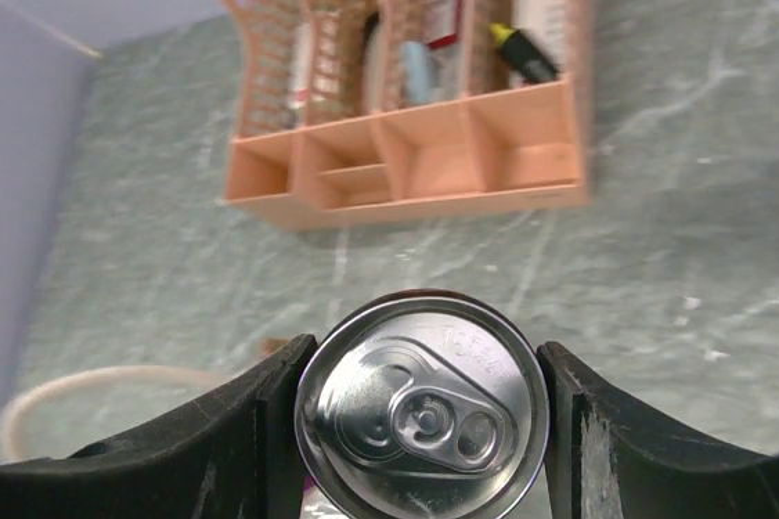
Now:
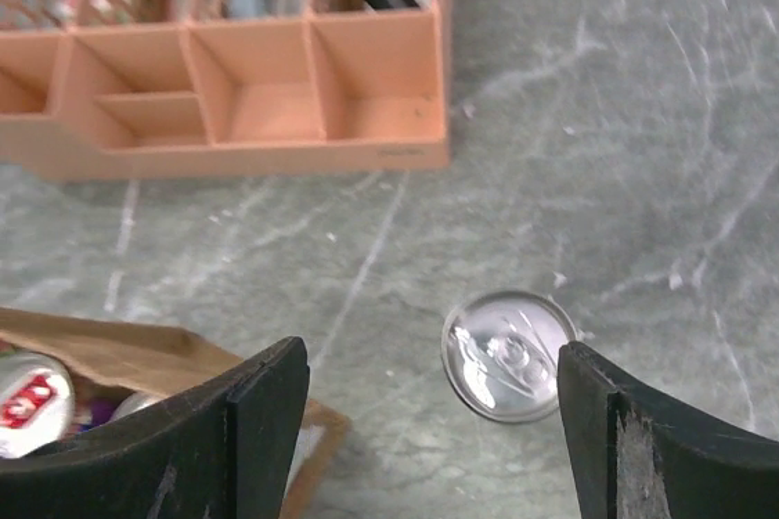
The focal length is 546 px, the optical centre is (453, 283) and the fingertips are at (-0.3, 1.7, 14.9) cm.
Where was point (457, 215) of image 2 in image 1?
[597, 245]
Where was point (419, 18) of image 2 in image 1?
[554, 87]
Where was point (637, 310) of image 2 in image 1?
[770, 332]
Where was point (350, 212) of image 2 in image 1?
[506, 246]
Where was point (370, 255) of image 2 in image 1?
[522, 283]
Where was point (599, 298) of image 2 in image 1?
[732, 320]
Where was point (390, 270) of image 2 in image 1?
[541, 295]
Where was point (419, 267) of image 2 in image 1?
[565, 293]
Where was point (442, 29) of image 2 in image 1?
[575, 91]
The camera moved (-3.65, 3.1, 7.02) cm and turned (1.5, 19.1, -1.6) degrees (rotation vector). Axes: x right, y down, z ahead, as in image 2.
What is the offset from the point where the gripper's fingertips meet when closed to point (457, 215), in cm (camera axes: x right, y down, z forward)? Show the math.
Same point in image 1: (597, 245)
Lens distortion: small
Corrected for the turn = (597, 245) rotated by (-1.5, -19.1, 1.6) degrees = (412, 262)
Shift in y = 262 - 215 = 47 px
Pixels from centre = 262 - 283 = -21 px
Depth = (focal length * move down - pixels from centre * move ahead) / shift = (546 * 3.1 - (-21) * 7.02) / 47 = (1692.6 - (-147.42)) / 47 = 1840.02 / 47 = 39.1 cm
Right of the camera = (x - centre x) * depth / focal length = (457 - 453) * 39.1 / 546 = 0.3 cm
Down from the camera = (y - centre y) * depth / focal length = (215 - 283) * 39.1 / 546 = -4.9 cm
From the fingertips = (right, down, depth) - fingertips = (0.3, -4.9, 39.1) - (-0.3, 1.7, 14.9) = (0.6, -6.6, 24.2) cm
Between the fingers? no
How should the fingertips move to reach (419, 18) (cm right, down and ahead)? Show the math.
Same point in image 1: (554, 87)
Lens distortion: small
Corrected for the turn = (554, 87) rotated by (-1.5, -19.1, 1.6) degrees = (375, 105)
Shift in y = 105 - 18 = 87 px
Pixels from centre = 105 - 283 = -178 px
Depth = (focal length * move down - pixels from centre * move ahead) / shift = (546 * 3.1 - (-178) * 7.02) / 87 = (1692.6 - (-1249.56)) / 87 = 2942.16 / 87 = 33.8 cm
Right of the camera ≈ -2.1 cm
Down from the camera ≈ -16.6 cm
From the fingertips = (right, down, depth) - fingertips = (-2.1, -16.6, 33.8) - (-0.3, 1.7, 14.9) = (-1.8, -18.3, 18.9) cm
Between the fingers? no
